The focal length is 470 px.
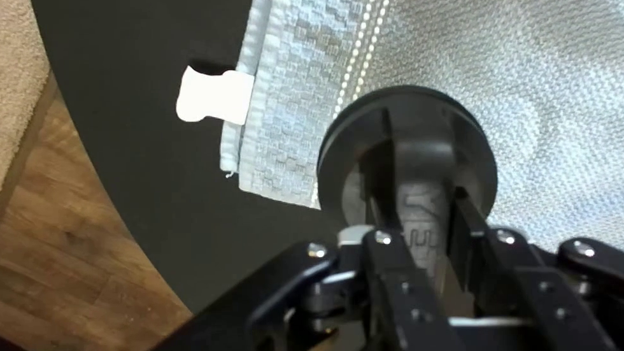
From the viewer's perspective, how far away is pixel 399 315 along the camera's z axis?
0.289ft

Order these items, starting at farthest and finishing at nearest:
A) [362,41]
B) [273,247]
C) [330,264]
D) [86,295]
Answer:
[86,295], [273,247], [362,41], [330,264]

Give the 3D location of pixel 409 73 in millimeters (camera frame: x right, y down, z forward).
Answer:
(61, -64, 290)

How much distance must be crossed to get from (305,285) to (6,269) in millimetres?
1675

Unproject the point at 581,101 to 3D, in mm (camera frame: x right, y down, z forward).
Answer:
(174, -48, 294)

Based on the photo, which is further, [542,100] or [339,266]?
[542,100]

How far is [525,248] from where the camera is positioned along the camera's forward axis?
122 millimetres

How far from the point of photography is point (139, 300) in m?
1.529

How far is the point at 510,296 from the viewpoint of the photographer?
0.101m

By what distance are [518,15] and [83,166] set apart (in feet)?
4.119

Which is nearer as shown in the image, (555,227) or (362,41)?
(362,41)

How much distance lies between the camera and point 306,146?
12.53 inches

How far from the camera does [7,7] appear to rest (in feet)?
3.553

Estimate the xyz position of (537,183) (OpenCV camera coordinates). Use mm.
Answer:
(161, 5, 325)

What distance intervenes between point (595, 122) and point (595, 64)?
1.62 inches

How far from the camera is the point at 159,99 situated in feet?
1.033

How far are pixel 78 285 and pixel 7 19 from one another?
809 millimetres

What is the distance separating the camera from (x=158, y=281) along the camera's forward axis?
147.6 cm

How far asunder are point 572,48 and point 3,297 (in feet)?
5.770

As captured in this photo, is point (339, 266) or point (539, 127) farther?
point (539, 127)

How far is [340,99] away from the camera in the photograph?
30.1cm

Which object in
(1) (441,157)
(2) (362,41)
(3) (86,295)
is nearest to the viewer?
(1) (441,157)

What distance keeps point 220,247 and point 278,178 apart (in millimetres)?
83
